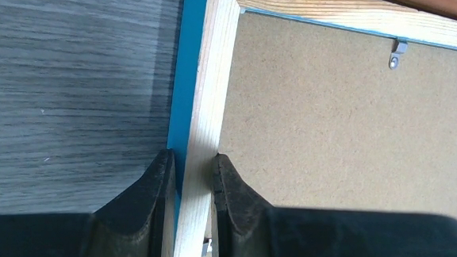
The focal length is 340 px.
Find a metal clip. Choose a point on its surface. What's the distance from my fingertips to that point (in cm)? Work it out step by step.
Where the fingertips would meet: at (190, 160), depth ≈ 14.9 cm
Metal clip: at (401, 44), depth ≈ 19.1 cm
Forward = object depth - fingertip depth = 19.1 - 14.9 = 4.2 cm
Right of the fingertips ≈ 11.7 cm
Down from the fingertips ≈ -5.9 cm
Straight-line distance = √(forward² + right² + down²) = √(4.2² + 11.7² + (-5.9)²) = 13.8 cm
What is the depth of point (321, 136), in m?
0.18
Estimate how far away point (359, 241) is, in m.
0.03
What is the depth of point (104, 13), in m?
0.13
